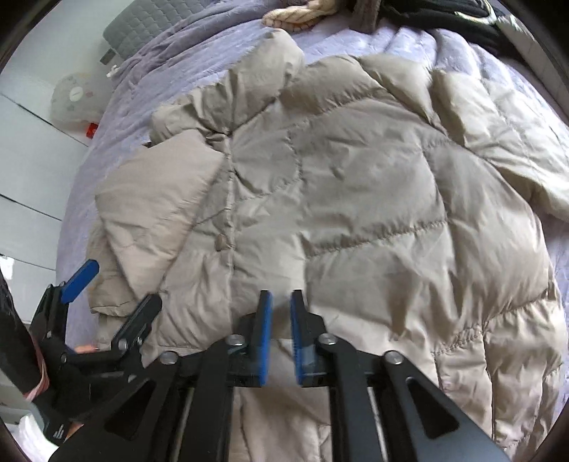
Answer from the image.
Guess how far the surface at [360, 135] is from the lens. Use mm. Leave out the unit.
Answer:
119
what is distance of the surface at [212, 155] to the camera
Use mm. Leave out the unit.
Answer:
162
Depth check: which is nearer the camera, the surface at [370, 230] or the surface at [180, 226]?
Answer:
surface at [370, 230]
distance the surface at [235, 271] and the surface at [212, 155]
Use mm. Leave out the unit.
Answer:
101
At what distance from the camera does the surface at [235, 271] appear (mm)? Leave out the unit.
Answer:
120
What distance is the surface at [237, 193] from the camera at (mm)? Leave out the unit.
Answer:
142
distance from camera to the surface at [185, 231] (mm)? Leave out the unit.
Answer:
150
